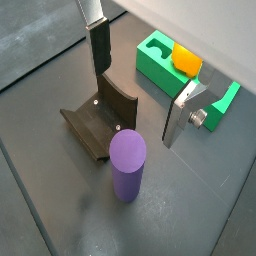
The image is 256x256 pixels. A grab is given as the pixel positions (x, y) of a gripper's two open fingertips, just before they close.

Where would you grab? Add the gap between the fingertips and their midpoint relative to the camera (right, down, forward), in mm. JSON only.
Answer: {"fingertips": [[103, 161], [151, 164]], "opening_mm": 71, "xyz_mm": [3, 40, 233]}

